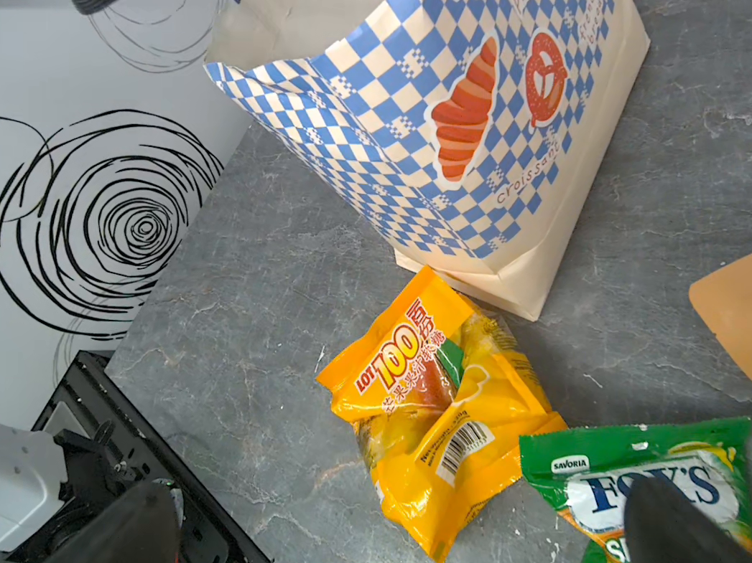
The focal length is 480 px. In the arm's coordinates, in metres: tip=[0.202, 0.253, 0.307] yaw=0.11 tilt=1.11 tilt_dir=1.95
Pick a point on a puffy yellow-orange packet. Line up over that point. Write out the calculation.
Puffy yellow-orange packet: at (435, 390)
Going straight down, the gripper lands at: (592, 536)
Gap right in the image ≈ -0.091 m
Gap up in the image ≈ 0.088 m
Image right, in the arm's axes = (cos(yaw), sin(yaw)) = (cos(0.11), sin(0.11)) = (0.994, 0.110)
Image up, in the arm's axes = (-sin(yaw), cos(yaw)) = (-0.110, 0.994)
Move = gap right × image right + gap up × image up = -0.091 × (0.994, 0.110) + 0.088 × (-0.110, 0.994) = (-0.100, 0.077) m
Target = tip + move = (0.202, 0.253) + (-0.100, 0.077) = (0.102, 0.330) m
Length of the move = √((-0.100)² + 0.077²) = 0.126 m
Already lined up (within 0.02 m)? 0.126 ≥ 0.02, so no
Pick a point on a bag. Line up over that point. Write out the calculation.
Bag: at (449, 110)
Going straight down, the gripper lands at: (592, 536)
Gap right in the image ≈ -0.010 m
Gap up in the image ≈ 0.176 m
Image right, in the arm's axes = (cos(yaw), sin(yaw)) = (cos(0.11), sin(0.11)) = (0.994, 0.110)
Image up, in the arm's axes = (-sin(yaw), cos(yaw)) = (-0.110, 0.994)
Move = gap right × image right + gap up × image up = -0.010 × (0.994, 0.110) + 0.176 × (-0.110, 0.994) = (-0.029, 0.174) m
Target = tip + move = (0.202, 0.253) + (-0.029, 0.174) = (0.173, 0.427) m
Length of the move = √((-0.029)² + 0.174²) = 0.176 m
Already lined up (within 0.02 m)? 0.176 ≥ 0.02, so no
